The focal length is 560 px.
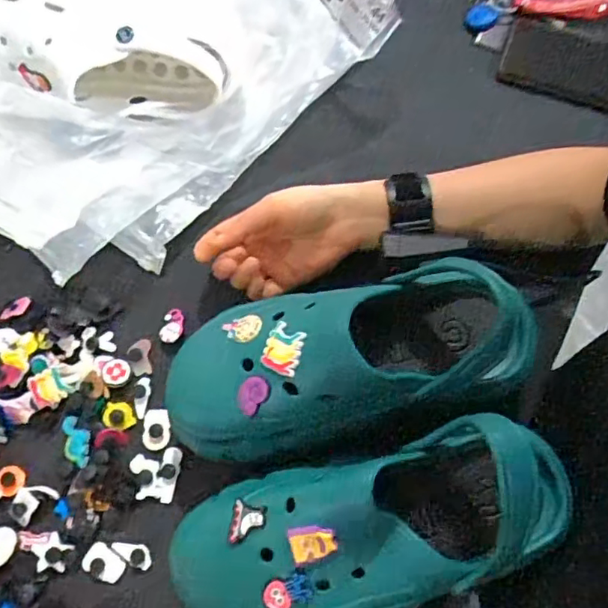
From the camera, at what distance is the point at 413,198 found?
454 mm

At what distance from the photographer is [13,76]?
1.590ft

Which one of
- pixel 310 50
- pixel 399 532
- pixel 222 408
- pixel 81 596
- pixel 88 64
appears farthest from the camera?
pixel 310 50

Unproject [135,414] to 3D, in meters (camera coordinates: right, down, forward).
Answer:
(-0.135, 0.089, 0.458)

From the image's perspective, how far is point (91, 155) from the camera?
0.450 metres

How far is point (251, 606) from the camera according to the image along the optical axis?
34.0cm

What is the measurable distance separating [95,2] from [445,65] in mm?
319

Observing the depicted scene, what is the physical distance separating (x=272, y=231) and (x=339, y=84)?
0.160 meters

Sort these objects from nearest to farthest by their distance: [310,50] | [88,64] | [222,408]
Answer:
1. [222,408]
2. [88,64]
3. [310,50]

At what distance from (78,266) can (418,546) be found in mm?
356

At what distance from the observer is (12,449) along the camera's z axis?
462 millimetres

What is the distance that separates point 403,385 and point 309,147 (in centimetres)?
28.1

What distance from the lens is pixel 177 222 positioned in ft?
1.662

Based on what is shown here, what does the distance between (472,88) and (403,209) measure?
0.660 ft

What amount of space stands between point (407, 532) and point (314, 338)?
130mm

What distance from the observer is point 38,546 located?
1.383 ft

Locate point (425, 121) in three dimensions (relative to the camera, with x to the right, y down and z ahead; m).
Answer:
(0.122, -0.182, 0.562)

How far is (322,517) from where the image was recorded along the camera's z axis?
0.337 meters

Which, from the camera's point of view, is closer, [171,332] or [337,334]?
[337,334]

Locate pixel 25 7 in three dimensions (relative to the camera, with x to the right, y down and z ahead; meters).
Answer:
(-0.224, -0.239, 0.465)

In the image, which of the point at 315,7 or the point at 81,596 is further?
the point at 315,7

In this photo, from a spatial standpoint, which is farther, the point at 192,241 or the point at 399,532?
the point at 192,241

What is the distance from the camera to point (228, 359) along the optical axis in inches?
15.07
